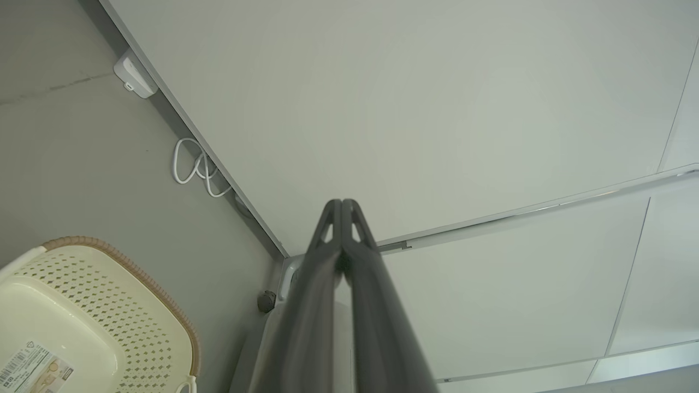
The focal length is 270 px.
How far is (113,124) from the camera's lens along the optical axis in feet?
1.82

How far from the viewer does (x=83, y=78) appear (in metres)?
0.52

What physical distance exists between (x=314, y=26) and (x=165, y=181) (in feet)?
1.67

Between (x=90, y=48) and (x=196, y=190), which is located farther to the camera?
(x=196, y=190)

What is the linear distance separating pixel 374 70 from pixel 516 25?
1.018 feet

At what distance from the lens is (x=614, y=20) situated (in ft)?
1.74

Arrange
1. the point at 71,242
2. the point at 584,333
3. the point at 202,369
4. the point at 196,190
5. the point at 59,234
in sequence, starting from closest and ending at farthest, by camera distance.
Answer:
the point at 71,242 → the point at 59,234 → the point at 202,369 → the point at 196,190 → the point at 584,333

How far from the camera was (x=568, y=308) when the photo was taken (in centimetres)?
111.2

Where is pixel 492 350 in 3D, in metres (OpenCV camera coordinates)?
(0.729, 0.837, 1.336)

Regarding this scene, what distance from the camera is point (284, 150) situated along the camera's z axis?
2.369ft

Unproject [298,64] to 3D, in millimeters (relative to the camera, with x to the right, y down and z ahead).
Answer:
(-116, -280, 599)

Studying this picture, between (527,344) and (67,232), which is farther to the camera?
(527,344)

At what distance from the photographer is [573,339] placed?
49.39 inches

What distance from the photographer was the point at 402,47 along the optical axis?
578mm

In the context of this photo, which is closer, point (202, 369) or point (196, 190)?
point (202, 369)

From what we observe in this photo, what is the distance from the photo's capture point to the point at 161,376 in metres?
0.41

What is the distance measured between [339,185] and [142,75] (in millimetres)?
566

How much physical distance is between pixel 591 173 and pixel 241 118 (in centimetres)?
98.5

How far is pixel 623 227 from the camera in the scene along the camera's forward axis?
0.85 metres

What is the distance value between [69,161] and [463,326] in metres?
1.45

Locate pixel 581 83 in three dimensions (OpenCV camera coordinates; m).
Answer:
(0.547, -0.247, 0.608)

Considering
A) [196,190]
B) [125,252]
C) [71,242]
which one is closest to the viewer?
[71,242]

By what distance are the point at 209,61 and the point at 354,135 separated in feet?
1.24
